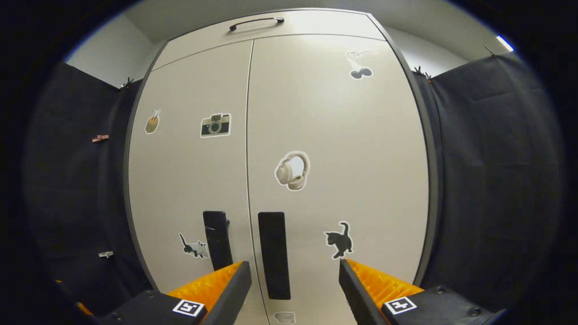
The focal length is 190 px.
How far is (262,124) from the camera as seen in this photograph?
239mm

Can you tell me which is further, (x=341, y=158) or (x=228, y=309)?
(x=341, y=158)

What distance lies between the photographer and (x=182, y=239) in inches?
8.95

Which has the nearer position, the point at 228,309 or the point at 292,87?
the point at 228,309

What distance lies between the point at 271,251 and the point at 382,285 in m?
0.135

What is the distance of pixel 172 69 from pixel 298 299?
52.2cm

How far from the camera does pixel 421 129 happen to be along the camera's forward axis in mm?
217

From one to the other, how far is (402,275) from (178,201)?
376mm

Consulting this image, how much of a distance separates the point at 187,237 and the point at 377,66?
1.409ft

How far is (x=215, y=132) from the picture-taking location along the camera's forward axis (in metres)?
0.243

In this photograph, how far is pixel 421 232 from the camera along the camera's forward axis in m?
0.200

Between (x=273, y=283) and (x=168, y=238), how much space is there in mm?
188

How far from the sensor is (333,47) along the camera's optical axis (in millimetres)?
248

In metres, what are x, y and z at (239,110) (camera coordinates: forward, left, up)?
(0.245, 0.070, 0.085)

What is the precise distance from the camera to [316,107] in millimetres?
237

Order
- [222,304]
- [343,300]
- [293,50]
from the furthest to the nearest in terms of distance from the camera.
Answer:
[293,50] > [343,300] > [222,304]

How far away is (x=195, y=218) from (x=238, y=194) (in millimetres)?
82

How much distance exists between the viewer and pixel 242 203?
8.98 inches

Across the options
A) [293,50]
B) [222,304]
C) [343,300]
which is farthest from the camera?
[293,50]

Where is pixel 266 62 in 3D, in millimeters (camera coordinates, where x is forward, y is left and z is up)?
(252, 37, 183)

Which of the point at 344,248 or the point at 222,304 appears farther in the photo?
the point at 344,248

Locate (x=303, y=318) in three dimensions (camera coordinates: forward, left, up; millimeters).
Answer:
(197, -22, -294)

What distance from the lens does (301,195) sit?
8.83 inches
